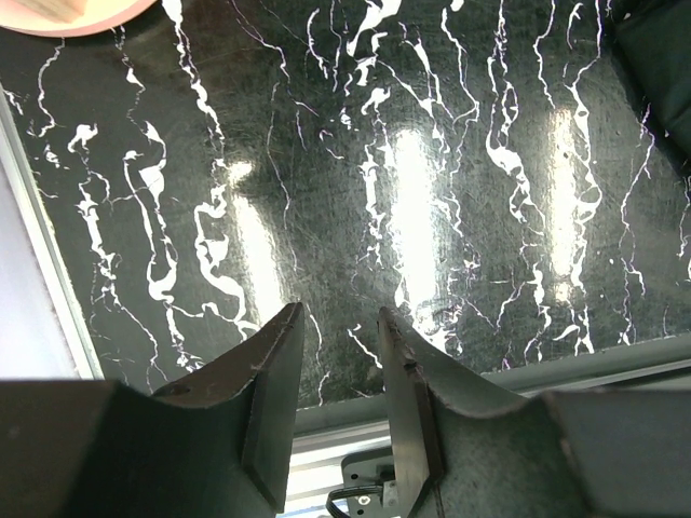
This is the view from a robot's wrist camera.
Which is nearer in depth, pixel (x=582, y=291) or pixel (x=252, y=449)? pixel (x=252, y=449)
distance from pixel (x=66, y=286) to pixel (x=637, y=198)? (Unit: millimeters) 428mm
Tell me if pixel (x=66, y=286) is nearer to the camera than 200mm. nope
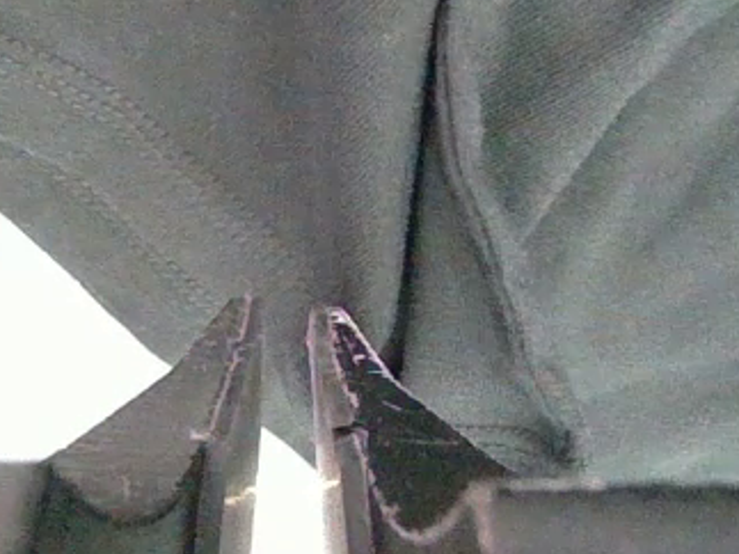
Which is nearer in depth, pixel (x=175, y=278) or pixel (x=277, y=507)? pixel (x=175, y=278)
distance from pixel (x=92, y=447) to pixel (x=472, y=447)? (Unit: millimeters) 36mm
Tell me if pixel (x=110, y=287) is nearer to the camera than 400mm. yep
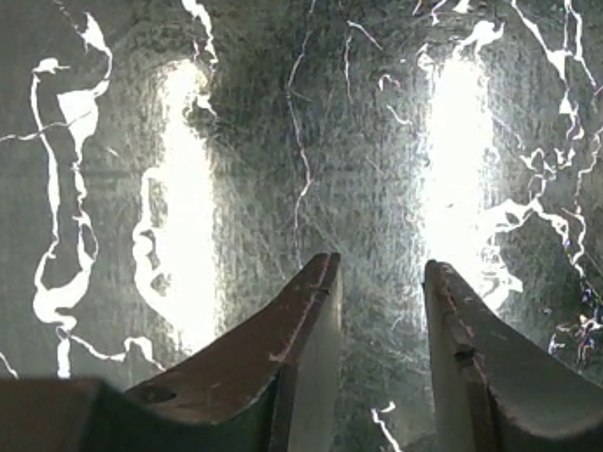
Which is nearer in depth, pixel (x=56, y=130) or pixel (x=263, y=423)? pixel (x=263, y=423)
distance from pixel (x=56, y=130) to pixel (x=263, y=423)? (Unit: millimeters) 223mm
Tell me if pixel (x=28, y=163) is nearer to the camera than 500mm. yep
